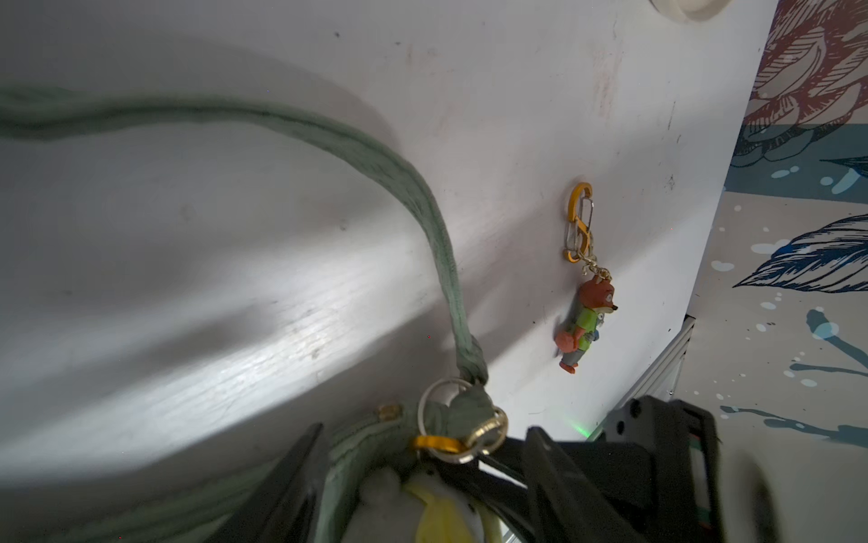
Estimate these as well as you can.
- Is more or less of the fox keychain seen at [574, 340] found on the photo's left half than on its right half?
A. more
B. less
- B. less
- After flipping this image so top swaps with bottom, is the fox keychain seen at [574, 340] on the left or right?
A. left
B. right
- B. right
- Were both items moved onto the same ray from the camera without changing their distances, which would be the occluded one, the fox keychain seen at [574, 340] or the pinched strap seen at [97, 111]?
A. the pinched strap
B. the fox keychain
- B. the fox keychain
